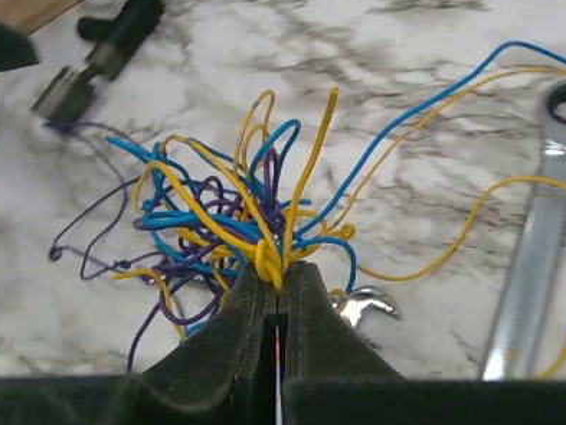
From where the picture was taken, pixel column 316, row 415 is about 3.2 centimetres away.
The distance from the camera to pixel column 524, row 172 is 26.5 centimetres.
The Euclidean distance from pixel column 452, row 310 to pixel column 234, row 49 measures 23.7 centimetres.
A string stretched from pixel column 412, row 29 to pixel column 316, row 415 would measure 33.6 centimetres.
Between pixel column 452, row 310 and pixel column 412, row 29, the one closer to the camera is pixel column 452, row 310.
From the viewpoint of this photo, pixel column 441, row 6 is 33.6 centimetres away.
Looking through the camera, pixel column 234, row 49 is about 38.9 centimetres away.
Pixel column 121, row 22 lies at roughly 41.8 centimetres from the camera.
